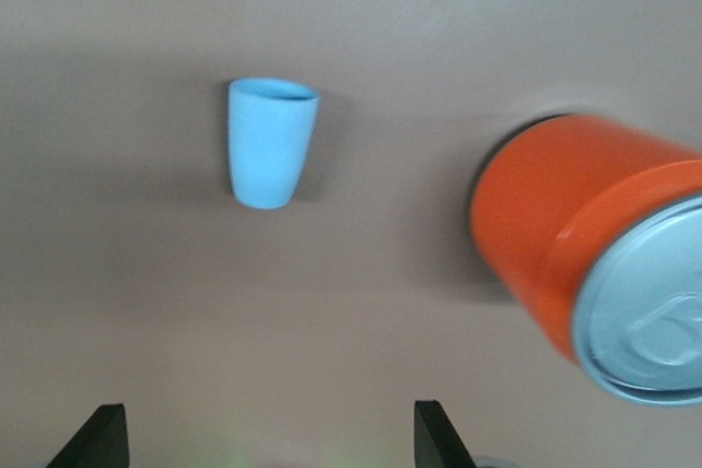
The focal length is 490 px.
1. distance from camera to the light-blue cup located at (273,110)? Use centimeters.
About 40.1cm from the camera.
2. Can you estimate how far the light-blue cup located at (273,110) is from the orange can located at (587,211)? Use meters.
My estimate is 0.244m.
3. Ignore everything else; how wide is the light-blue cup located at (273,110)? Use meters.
Roughly 0.070m.
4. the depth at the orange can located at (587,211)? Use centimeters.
Roughly 32.8cm from the viewpoint.
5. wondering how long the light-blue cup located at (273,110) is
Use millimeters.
Around 121mm, longest side.
